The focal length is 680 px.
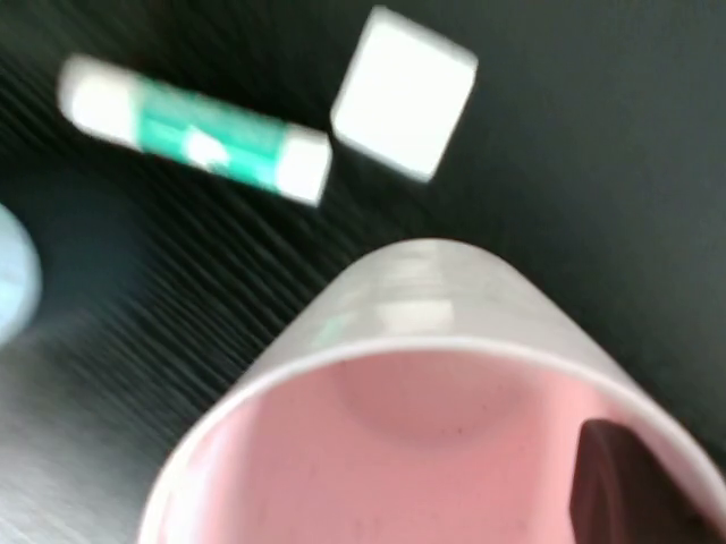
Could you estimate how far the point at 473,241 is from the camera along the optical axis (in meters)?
0.246

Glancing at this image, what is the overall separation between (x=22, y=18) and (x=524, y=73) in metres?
0.175

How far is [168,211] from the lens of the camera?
0.810ft

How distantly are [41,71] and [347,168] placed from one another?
4.40 inches

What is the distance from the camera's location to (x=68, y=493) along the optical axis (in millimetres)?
258

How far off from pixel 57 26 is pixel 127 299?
0.321 ft

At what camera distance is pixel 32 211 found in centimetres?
24.8

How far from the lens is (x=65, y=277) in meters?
0.250

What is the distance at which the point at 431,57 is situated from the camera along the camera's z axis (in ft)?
0.782

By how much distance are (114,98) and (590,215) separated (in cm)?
17.2

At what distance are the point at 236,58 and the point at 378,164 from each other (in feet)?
0.203

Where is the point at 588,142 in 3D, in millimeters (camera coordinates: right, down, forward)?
(83, -49, 244)

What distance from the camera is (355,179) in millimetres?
245

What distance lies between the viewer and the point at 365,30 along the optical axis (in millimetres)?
239

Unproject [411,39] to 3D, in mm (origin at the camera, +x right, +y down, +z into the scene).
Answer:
(20, -84, 238)

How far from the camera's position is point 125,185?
0.808 ft

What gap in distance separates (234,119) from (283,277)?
0.191ft

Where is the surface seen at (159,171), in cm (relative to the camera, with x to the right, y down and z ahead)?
(-6.9, -3.9, 24.5)
